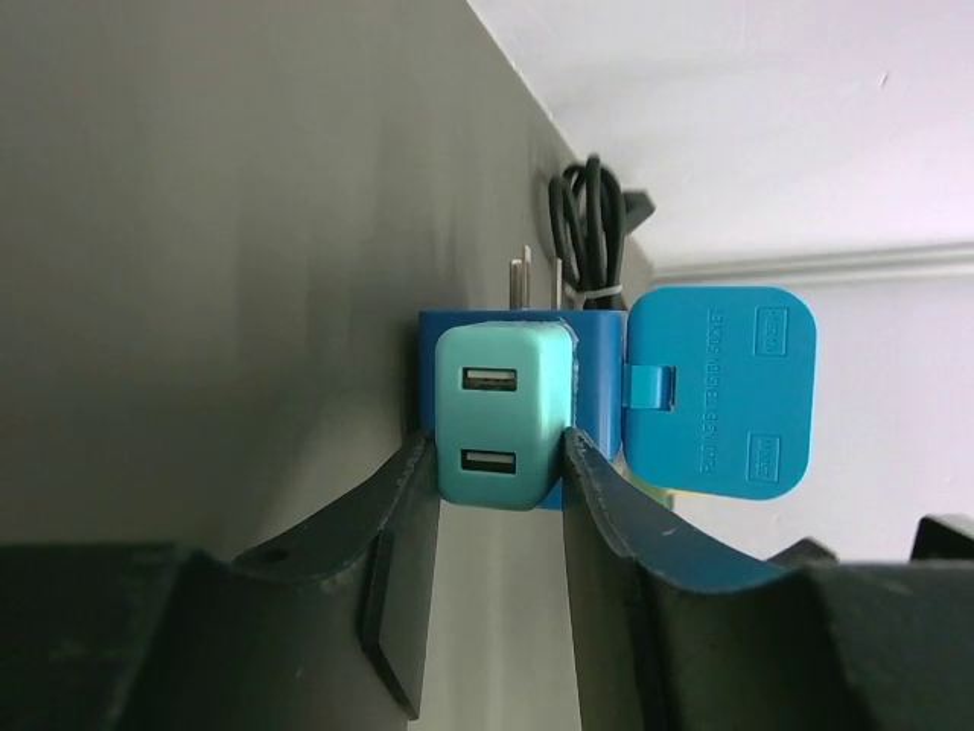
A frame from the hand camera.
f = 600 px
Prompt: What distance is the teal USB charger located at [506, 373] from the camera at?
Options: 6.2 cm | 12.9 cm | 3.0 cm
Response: 12.9 cm

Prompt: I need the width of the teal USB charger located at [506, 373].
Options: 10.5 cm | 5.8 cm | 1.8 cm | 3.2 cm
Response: 3.2 cm

